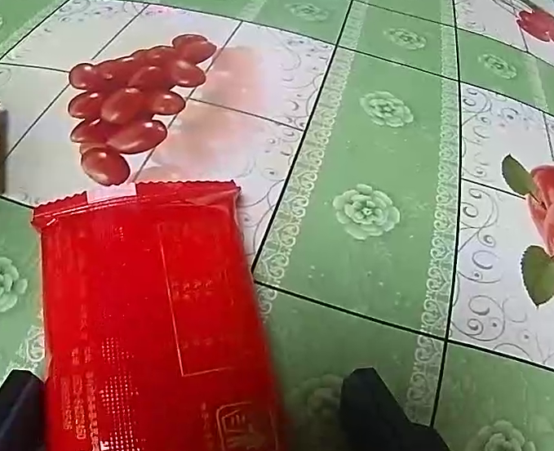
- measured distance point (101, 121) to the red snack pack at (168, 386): 11.0 centimeters
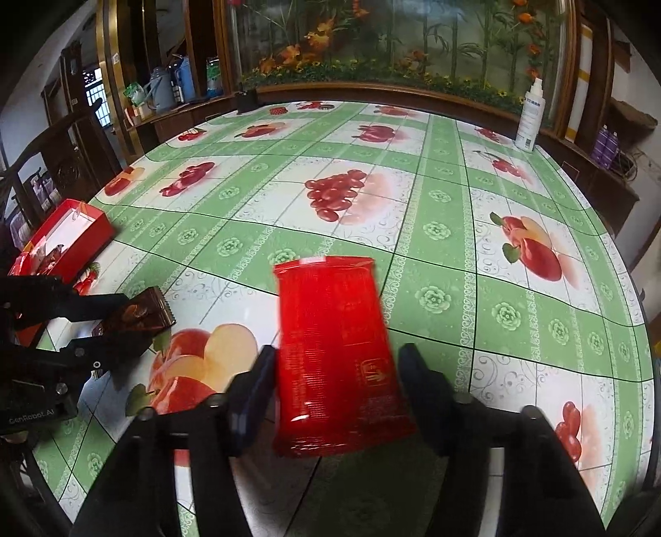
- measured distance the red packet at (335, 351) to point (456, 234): 13.8 centimeters
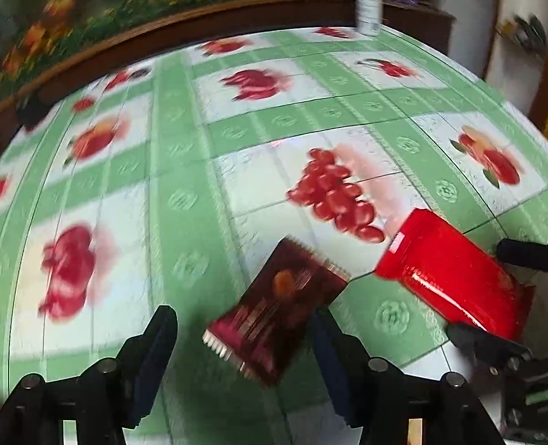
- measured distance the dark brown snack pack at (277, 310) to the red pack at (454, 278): 10.5 centimeters
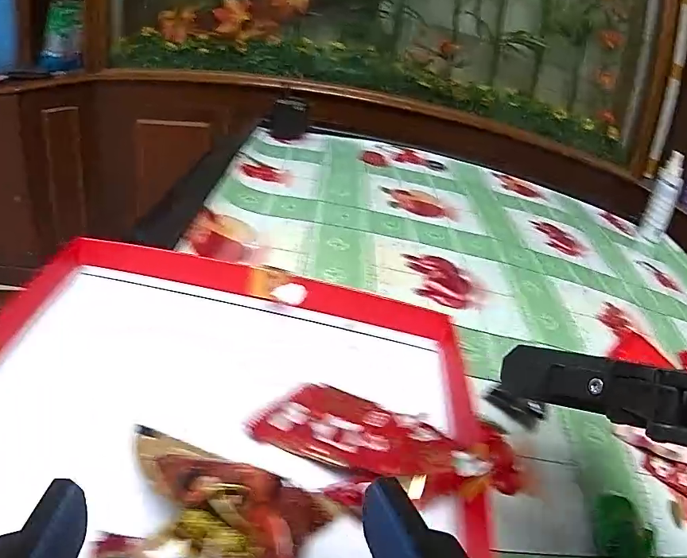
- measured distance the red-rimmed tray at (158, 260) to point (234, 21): 124.3 centimeters
